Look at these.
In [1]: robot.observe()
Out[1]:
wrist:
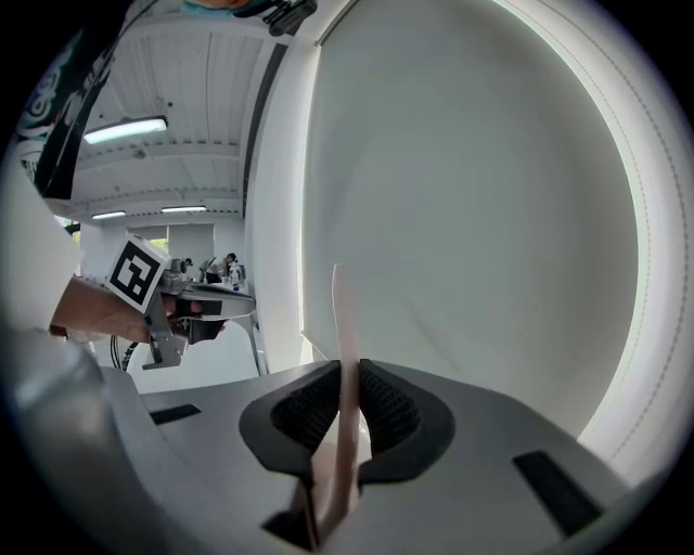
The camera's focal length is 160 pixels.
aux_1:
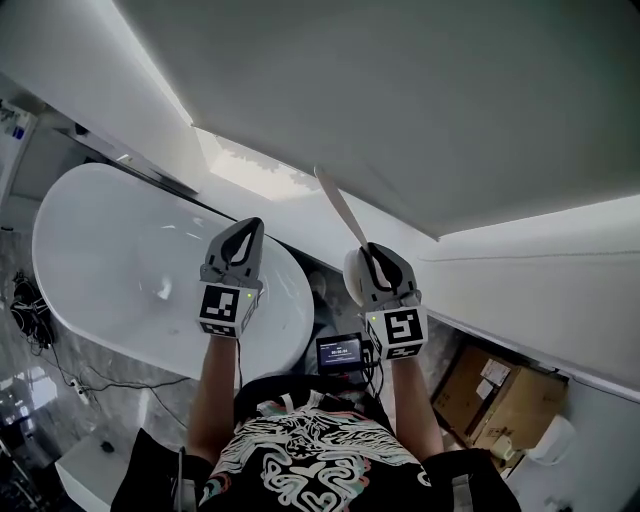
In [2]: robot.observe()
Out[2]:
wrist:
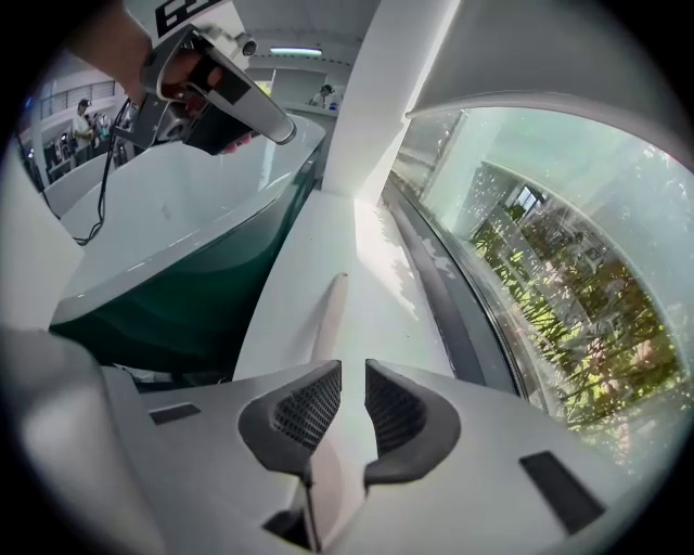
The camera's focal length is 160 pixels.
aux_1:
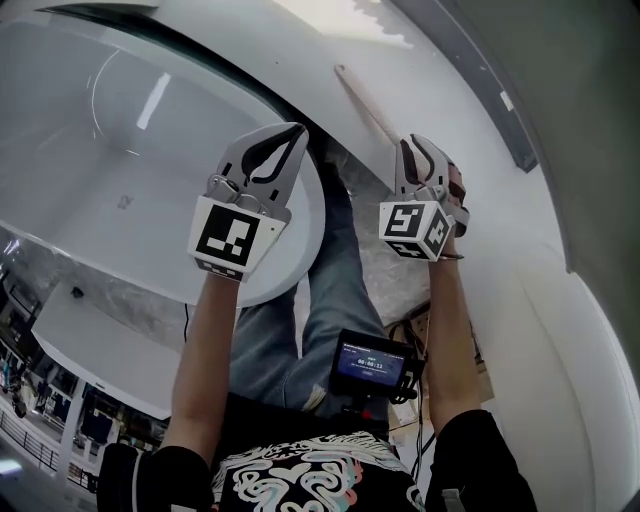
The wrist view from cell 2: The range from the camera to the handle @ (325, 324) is 20.4 centimetres.
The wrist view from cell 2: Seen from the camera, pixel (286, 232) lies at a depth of 33.6 centimetres.
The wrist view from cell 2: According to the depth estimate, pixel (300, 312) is 21.1 centimetres from the camera.
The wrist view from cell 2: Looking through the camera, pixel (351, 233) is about 38.0 centimetres away.
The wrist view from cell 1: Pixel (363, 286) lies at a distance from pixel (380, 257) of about 7.4 centimetres.
